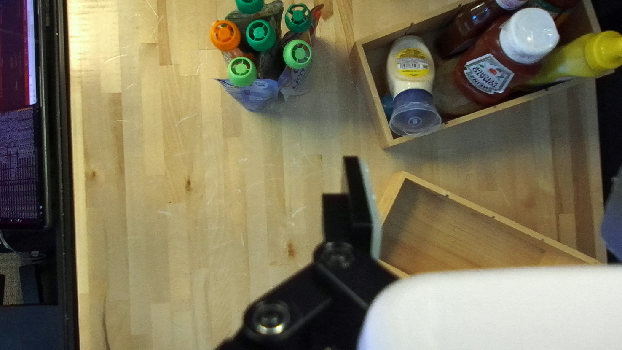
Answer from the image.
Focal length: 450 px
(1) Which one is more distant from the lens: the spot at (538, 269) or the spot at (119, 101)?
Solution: The spot at (119, 101).
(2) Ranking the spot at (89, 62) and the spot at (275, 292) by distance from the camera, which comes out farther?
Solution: The spot at (89, 62).
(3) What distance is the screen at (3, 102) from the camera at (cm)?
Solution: 65.0 cm.
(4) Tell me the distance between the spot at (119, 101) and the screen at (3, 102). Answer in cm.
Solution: 17.9 cm.
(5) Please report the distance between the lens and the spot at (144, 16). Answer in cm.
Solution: 63.2 cm.
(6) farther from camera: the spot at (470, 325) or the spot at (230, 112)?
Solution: The spot at (230, 112).
